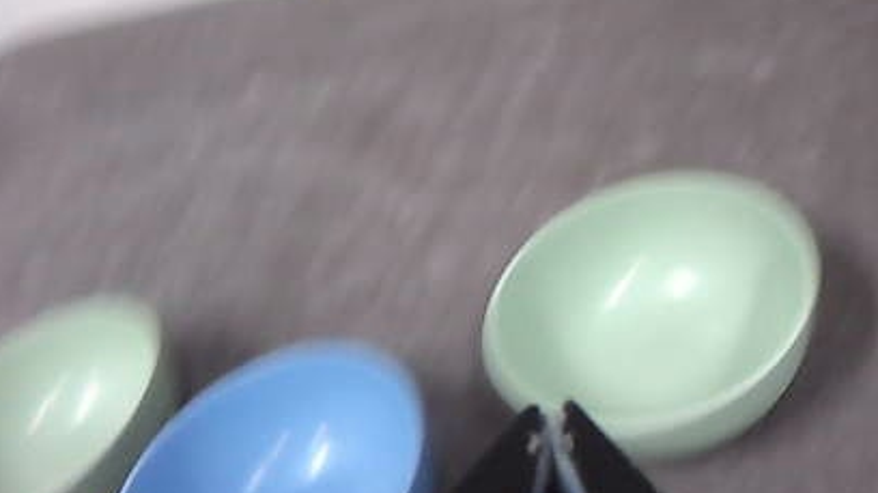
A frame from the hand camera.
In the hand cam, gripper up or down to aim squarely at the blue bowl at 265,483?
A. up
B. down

B

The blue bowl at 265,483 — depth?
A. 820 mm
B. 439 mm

B

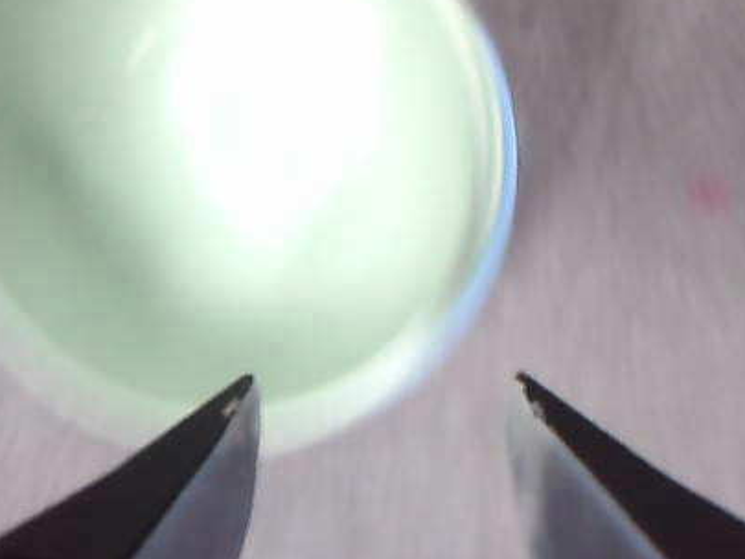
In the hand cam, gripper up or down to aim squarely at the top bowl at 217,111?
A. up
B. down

A

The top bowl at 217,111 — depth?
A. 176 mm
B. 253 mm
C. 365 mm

B

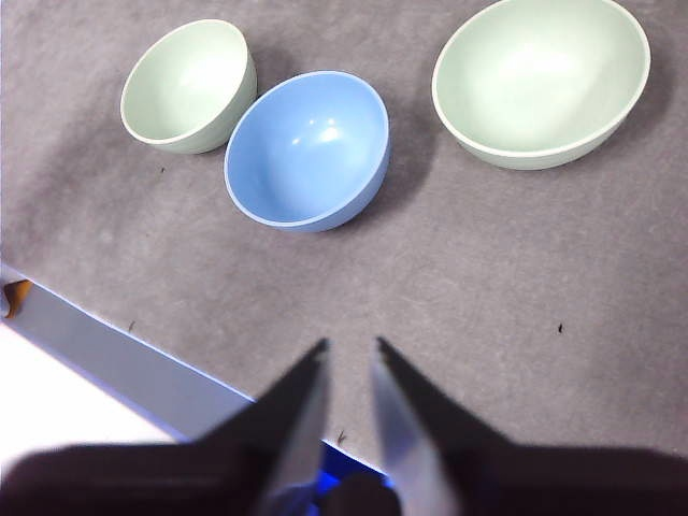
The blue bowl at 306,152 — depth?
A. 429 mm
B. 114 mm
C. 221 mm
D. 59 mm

A

